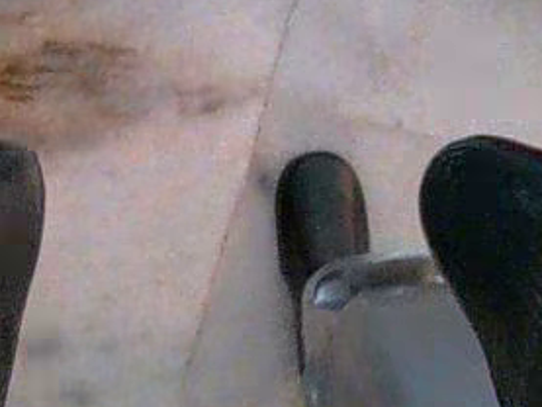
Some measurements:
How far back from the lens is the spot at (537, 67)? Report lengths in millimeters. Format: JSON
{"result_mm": 636}
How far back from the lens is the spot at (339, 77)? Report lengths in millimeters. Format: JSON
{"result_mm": 625}
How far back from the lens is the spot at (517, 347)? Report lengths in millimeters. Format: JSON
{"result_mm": 88}
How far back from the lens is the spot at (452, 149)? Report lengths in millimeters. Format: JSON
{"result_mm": 104}
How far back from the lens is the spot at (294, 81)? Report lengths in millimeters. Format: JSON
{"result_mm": 623}
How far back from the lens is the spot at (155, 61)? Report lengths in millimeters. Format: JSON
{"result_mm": 614}
